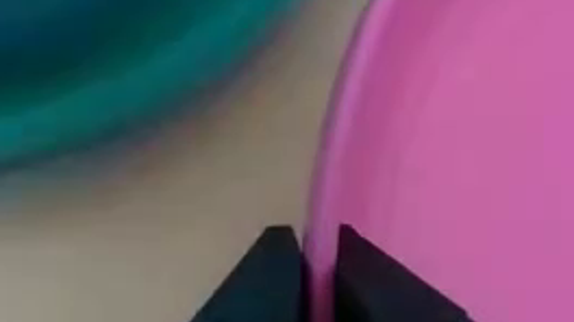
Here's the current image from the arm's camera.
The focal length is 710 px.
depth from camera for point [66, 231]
202 millimeters
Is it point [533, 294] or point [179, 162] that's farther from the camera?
point [179, 162]
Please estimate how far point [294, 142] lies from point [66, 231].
73 millimeters
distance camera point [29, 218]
201 millimeters
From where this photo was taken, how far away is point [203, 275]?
204 millimeters
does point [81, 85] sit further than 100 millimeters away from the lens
yes
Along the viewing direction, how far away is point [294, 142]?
218 millimeters
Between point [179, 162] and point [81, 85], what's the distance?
38 millimeters
